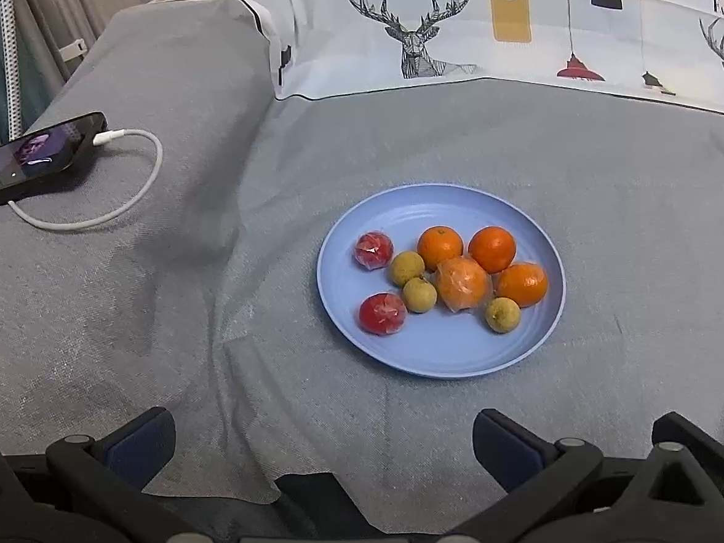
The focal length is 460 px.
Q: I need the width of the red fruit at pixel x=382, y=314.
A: 35 millimetres.
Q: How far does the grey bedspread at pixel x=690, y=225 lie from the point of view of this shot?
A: 367 millimetres.
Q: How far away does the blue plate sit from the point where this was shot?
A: 332 millimetres.
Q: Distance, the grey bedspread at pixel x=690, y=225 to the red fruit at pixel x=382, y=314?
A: 357 millimetres.
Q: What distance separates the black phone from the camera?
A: 254 millimetres.
